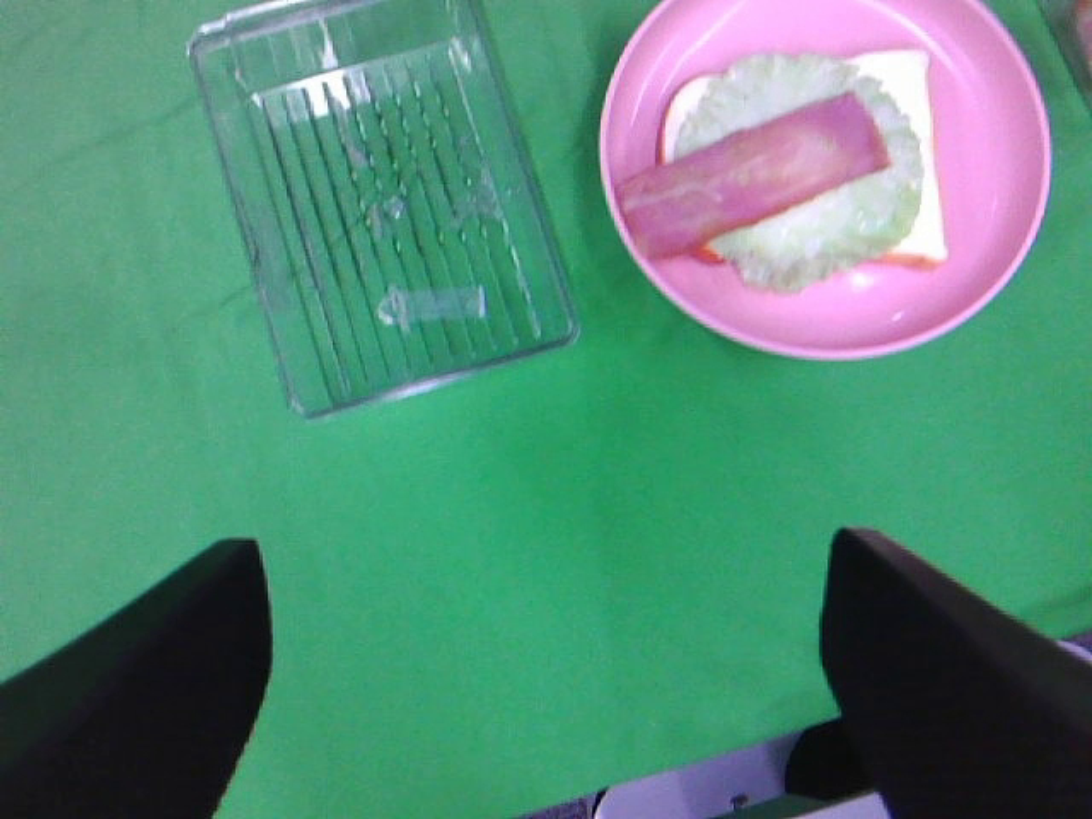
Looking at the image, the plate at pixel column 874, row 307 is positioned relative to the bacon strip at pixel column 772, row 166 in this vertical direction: down.
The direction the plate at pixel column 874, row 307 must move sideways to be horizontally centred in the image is left.
